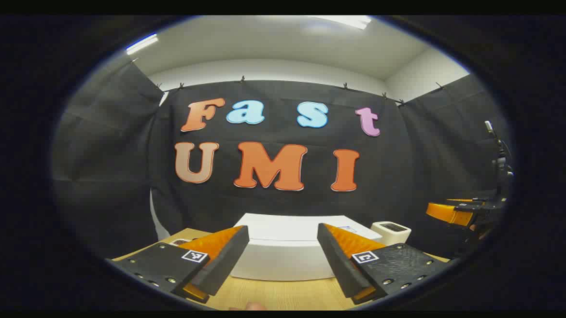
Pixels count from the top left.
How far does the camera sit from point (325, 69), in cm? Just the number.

135.5

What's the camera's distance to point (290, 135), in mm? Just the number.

870

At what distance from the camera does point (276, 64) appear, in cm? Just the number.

130.9

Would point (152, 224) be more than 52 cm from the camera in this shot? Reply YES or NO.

YES

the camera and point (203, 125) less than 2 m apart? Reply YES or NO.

YES

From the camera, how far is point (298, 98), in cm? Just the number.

93.7

